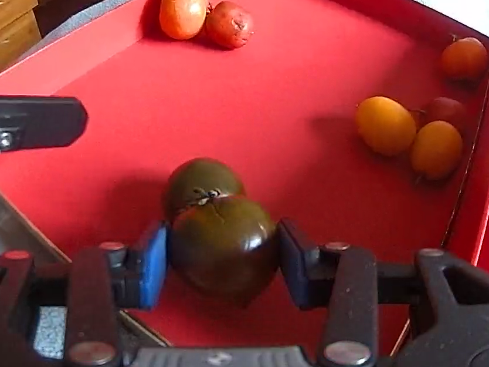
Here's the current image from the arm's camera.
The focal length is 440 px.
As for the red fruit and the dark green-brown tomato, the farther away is the red fruit.
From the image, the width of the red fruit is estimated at 0.035m.
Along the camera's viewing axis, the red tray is 0.266m out.
